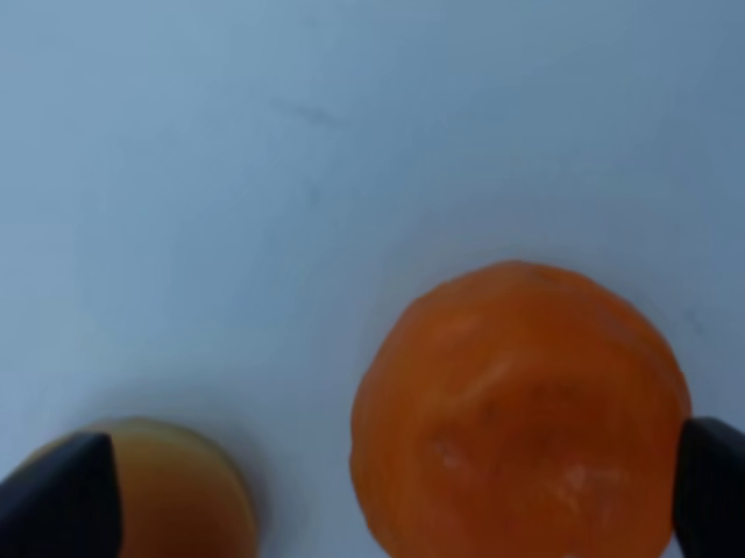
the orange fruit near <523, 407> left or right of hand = right
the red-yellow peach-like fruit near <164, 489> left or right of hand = left
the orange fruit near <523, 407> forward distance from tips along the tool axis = 0.011 metres
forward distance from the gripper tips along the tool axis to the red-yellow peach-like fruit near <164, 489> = 0.031 metres
